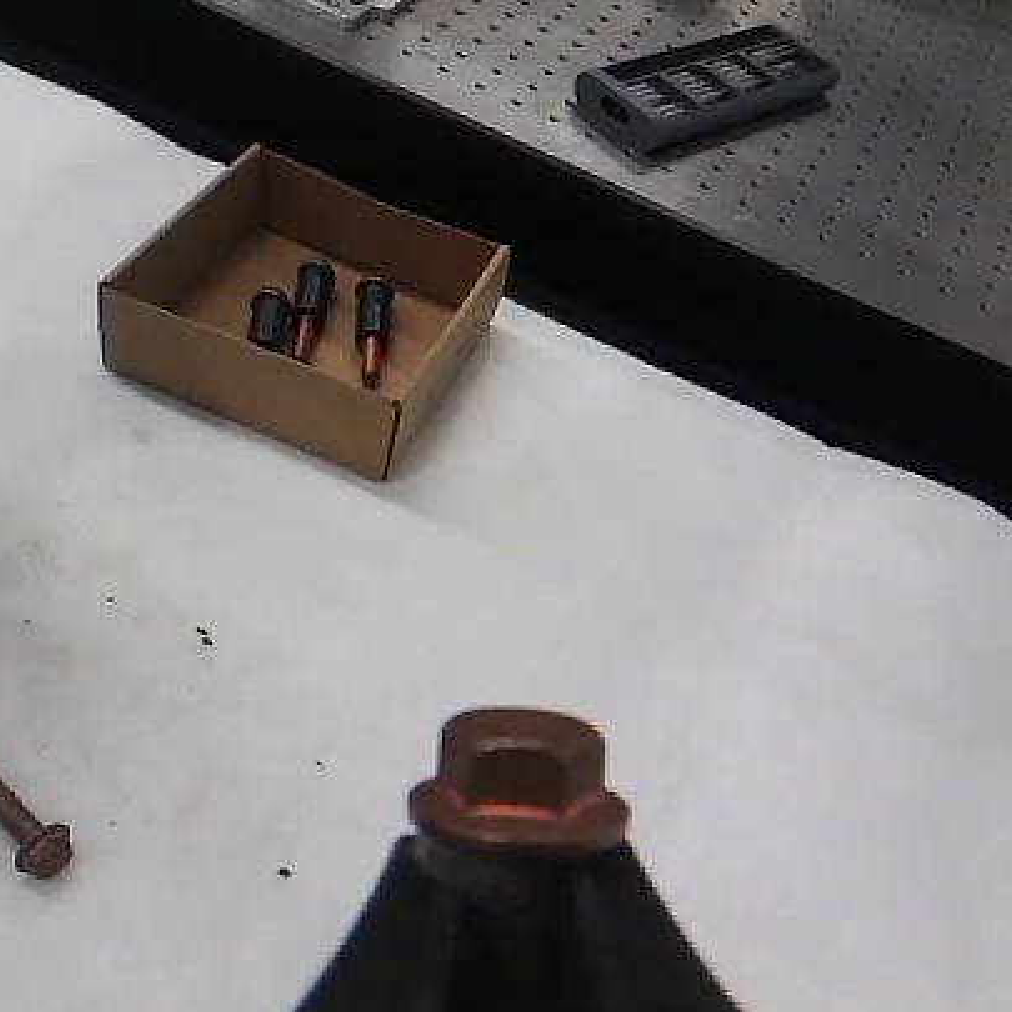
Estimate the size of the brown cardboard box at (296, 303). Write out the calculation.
True span ≈ 15.5 cm
Endpoints: (148, 242), (455, 370)
Apparent span = √((455 − 148)² + (370 − 242)²) = 333 px
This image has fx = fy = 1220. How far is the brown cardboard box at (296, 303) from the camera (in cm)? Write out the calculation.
Depth = focal length × true span ÷ apparent span = 1220 × 15.5 ÷ 333 = 56.8 cm
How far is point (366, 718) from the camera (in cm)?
49.0
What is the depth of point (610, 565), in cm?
57.3
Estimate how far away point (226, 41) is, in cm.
71.4
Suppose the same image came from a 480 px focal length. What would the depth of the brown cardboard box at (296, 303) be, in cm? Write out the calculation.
Depth = focal length × true span ÷ apparent span = 480 × 15.5 ÷ 333 = 22.3 cm
